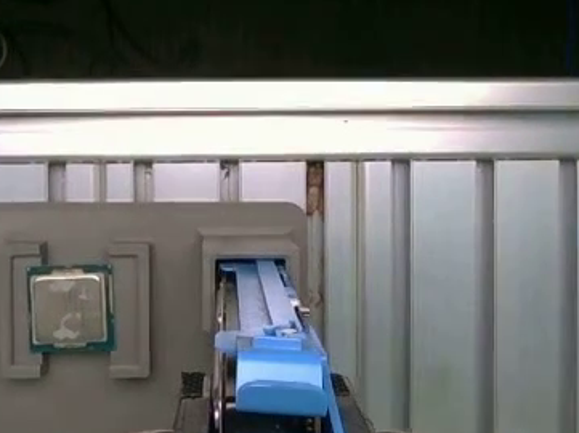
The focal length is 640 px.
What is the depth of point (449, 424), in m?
0.298
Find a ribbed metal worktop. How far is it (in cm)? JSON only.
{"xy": [522, 292], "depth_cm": 29.9}
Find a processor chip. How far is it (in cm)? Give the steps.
Location: (69, 311)
Endpoints: (27, 310), (112, 306)
Span in pixels = √((112 - 27)² + (310 - 306)²) = 85 px
Real span ≈ 3.7 cm
Distance from the camera = focal length · real span / span in pixels = 640 · 3.7 / 85 = 27.9 cm
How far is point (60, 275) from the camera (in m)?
0.272
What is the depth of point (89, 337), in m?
0.273
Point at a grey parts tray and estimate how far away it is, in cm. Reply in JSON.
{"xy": [154, 226], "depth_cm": 28.5}
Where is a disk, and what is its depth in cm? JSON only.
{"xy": [276, 388], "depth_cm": 13.0}
